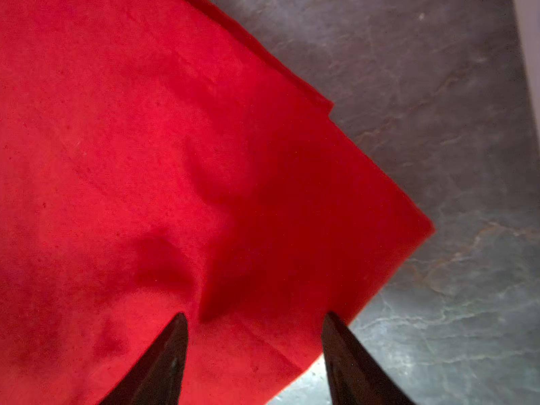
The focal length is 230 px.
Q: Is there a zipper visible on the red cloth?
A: No, there is no zipper visible on it.
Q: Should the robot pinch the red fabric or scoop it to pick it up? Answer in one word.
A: Pinch
Q: how far between pixel 82,277 and the spot at 107,174
(in centimetres) Leave out the unit.
A: 5.2
Q: i need the depth for the spot at 107,174
(in centimetres) Leave out the unit.
A: 10.7
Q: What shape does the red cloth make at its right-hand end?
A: It comes to a pointed corner, roughly a right angle.
Q: distance camera pixel 378,128
(in centimetres) Leave out the unit.
A: 11.3
Q: What is the depth value of pixel 401,21? (in centimetres) Leave out the unit.
A: 11.0
